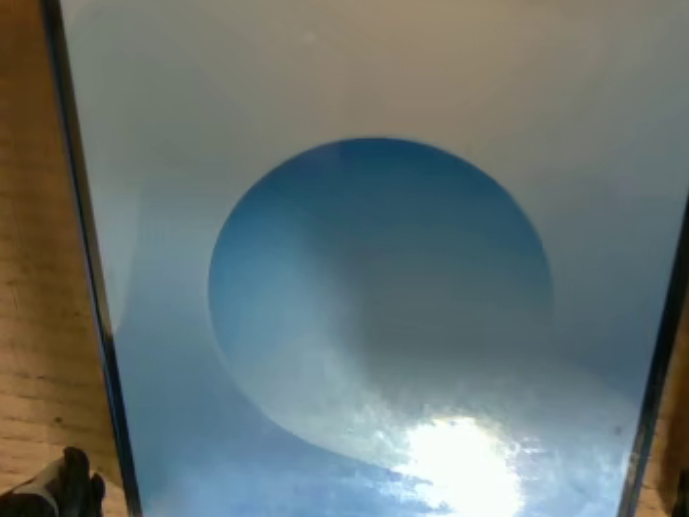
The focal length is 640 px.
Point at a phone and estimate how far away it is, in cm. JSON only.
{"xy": [393, 119], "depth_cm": 7.2}
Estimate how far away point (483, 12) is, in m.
0.067
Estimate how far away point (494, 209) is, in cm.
7.6
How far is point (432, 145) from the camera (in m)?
0.073
